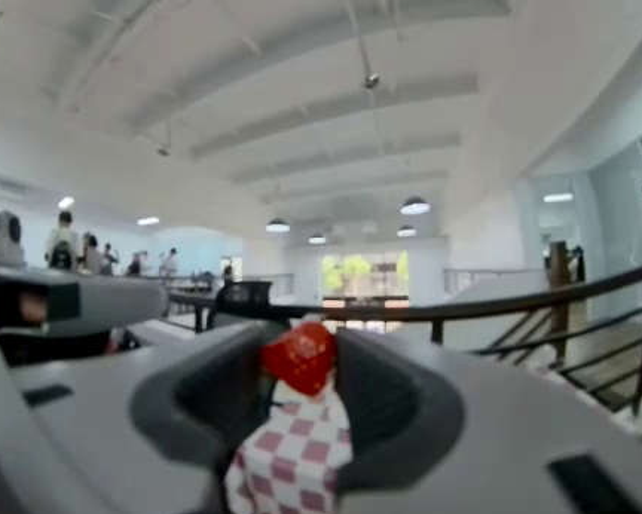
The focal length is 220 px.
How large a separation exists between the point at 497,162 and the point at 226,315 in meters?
4.050

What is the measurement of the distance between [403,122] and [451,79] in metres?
1.195

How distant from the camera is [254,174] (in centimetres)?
537.9

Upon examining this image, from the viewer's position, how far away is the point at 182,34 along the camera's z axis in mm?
1484

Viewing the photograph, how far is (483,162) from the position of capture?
327.7 cm

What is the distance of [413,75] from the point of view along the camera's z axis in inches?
100.41

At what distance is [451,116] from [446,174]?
6.864 feet

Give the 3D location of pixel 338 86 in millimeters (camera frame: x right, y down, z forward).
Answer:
(323, -2550, 2815)

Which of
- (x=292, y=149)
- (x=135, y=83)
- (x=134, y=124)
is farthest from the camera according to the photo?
(x=292, y=149)

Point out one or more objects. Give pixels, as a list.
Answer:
- strawberry (300,355)

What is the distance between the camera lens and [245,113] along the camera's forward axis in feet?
10.702

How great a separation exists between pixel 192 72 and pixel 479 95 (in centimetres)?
434.7

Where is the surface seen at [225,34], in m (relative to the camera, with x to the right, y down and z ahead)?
(-1.043, -2.514, 1.653)

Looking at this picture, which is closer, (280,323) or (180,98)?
(280,323)

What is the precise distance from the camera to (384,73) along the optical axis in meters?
2.540

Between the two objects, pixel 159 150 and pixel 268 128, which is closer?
pixel 159 150

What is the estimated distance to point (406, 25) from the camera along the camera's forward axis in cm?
154.6

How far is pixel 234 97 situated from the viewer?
280.6cm
